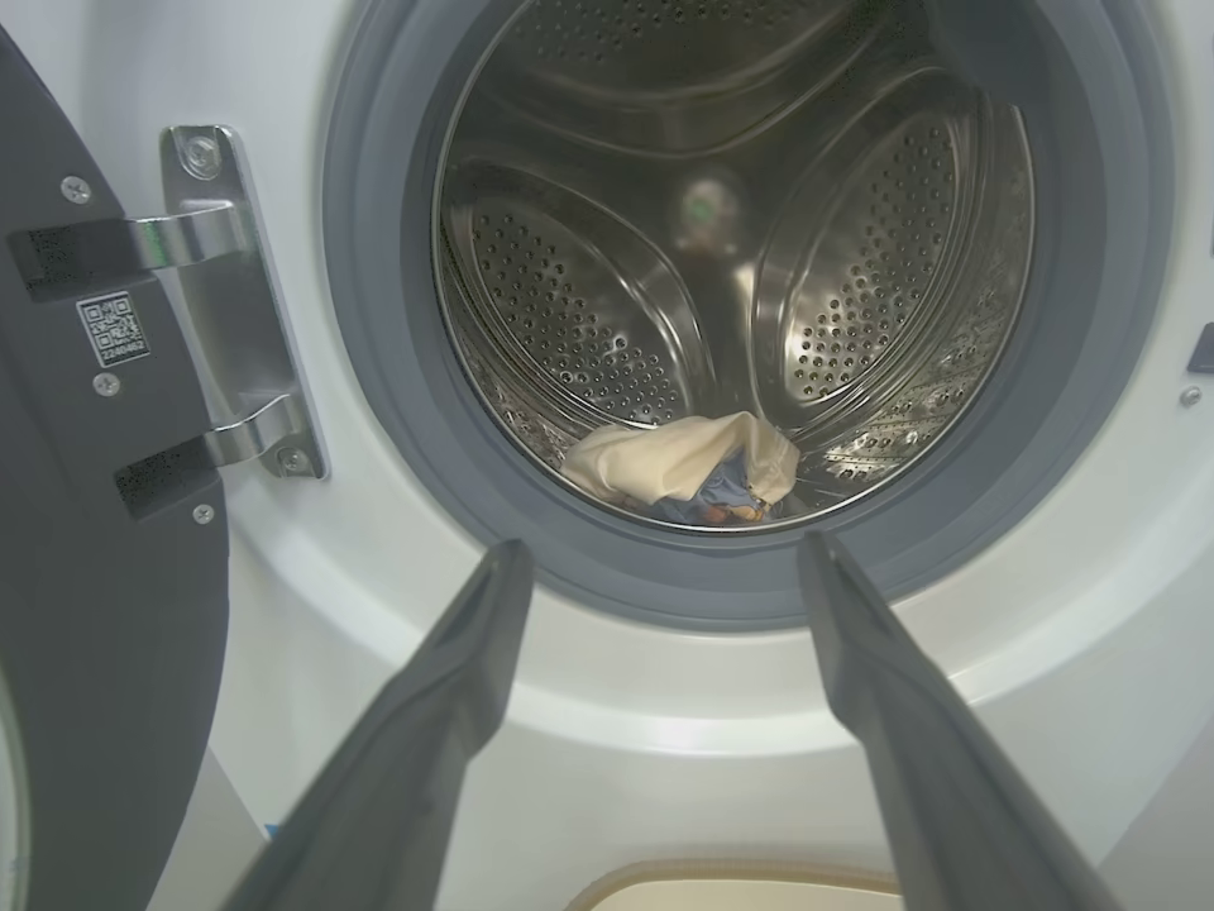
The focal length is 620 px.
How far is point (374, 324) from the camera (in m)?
0.25
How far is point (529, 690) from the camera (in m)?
0.35
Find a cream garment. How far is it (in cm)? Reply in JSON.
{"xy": [635, 463], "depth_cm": 36.4}
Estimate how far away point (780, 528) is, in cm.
40.4
